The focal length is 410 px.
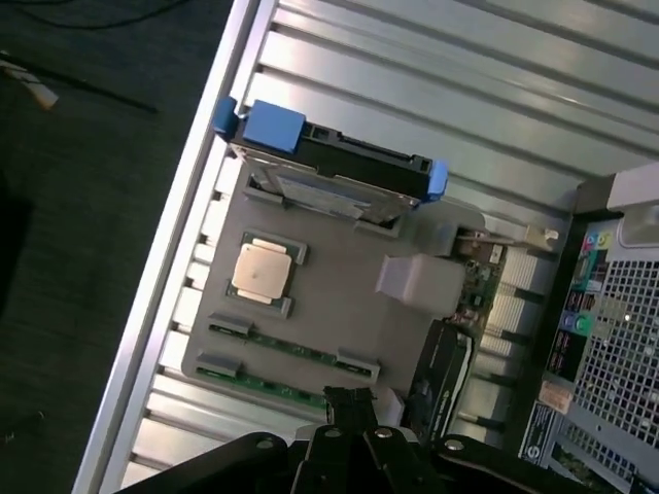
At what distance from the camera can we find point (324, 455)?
0.093 meters

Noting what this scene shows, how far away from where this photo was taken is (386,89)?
36.3cm

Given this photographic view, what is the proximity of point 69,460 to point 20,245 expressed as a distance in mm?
644

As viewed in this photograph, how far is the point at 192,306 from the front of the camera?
13.88 inches

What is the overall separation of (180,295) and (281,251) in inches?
3.93

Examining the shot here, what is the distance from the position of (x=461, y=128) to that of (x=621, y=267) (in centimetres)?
17.0

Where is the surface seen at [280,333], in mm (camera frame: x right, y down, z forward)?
(-41, 70, 346)

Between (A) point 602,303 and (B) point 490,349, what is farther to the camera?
(B) point 490,349

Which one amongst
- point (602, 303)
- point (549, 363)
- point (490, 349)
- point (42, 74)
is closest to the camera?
point (602, 303)

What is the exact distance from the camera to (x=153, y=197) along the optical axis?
46.97 inches

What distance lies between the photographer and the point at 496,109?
0.366 meters

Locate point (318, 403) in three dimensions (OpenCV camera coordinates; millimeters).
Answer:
(-8, 125, 332)

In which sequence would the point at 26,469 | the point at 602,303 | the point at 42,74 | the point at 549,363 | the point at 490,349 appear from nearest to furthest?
1. the point at 602,303
2. the point at 549,363
3. the point at 490,349
4. the point at 42,74
5. the point at 26,469

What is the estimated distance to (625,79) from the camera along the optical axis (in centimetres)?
36.8

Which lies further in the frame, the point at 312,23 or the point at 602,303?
the point at 312,23

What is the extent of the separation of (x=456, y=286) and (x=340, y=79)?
0.235m

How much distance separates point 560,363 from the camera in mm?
325

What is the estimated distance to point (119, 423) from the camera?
0.352 meters

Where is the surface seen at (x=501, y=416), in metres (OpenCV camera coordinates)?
(0.155, 0.147, 0.359)

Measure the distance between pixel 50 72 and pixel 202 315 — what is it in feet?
3.485

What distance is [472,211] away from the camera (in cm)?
35.4

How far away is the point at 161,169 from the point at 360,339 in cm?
104.8

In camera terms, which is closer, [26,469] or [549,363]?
[549,363]
